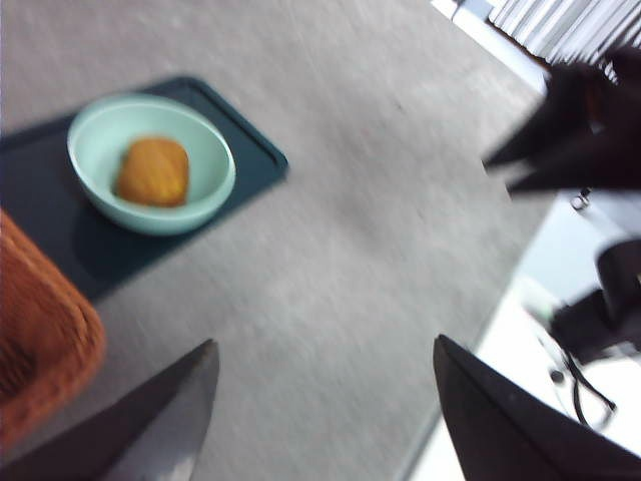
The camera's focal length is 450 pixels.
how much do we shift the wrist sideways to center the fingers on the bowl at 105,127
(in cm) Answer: left by 18.4 centimetres
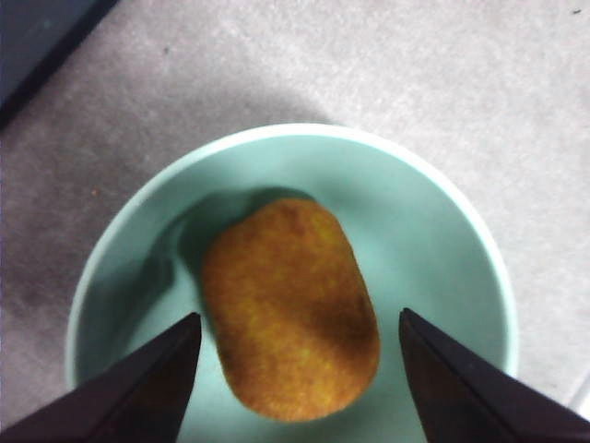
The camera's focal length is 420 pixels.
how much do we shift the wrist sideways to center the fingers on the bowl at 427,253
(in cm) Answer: right by 4.2 centimetres
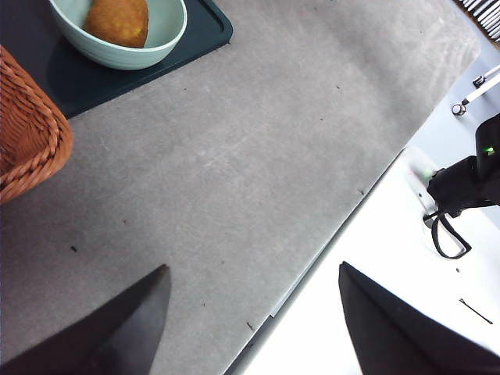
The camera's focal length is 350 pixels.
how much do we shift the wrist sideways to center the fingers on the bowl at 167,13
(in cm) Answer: left by 9.1 centimetres
